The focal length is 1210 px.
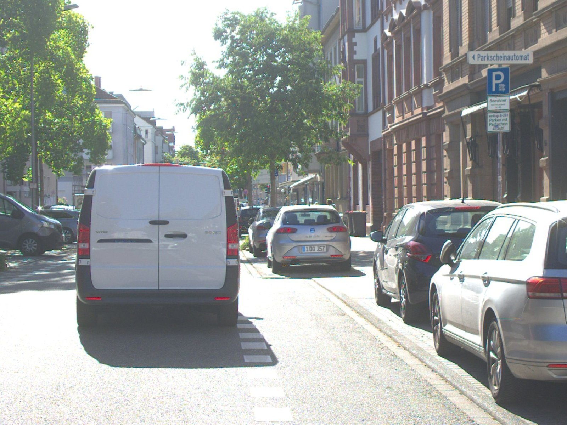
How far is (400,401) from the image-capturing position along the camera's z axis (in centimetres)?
931

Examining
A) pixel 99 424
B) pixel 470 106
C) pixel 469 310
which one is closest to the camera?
pixel 99 424

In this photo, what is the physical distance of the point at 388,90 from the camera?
160ft

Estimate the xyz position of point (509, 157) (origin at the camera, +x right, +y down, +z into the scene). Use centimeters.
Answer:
(567, -138, 3044)

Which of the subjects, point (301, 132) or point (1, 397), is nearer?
point (1, 397)

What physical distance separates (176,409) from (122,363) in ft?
7.99

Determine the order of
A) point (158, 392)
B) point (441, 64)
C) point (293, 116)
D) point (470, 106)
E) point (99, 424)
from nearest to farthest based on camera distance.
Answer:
point (99, 424) < point (158, 392) < point (470, 106) < point (441, 64) < point (293, 116)

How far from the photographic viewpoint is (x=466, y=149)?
3366 centimetres

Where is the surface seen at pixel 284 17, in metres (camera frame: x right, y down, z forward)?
(0.04, -6.73, 42.09)

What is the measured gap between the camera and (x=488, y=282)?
30.8 feet

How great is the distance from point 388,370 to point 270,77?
29.0 m

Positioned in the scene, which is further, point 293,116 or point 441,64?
point 293,116

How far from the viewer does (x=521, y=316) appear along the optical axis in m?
8.45

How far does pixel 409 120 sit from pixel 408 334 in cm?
2852

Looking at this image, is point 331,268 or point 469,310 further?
point 331,268

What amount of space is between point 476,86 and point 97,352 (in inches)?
813

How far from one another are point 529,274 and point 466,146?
2595cm

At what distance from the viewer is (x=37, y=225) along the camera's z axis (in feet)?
122

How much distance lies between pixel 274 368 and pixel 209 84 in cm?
3137

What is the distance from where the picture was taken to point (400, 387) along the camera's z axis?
9.89 metres

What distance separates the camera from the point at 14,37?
3994 cm

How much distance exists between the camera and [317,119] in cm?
4273

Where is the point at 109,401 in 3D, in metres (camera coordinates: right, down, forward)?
(-1.28, 1.38, 8.89)
